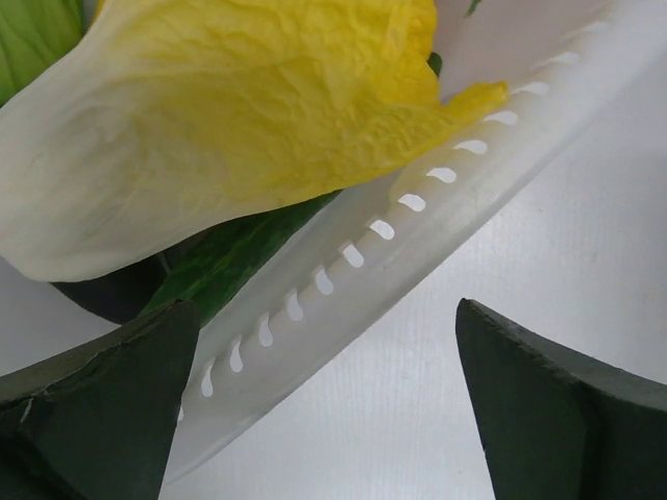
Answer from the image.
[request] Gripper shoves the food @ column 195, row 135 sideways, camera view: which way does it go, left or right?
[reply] Left.
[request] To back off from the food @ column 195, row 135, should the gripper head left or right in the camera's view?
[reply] Right.
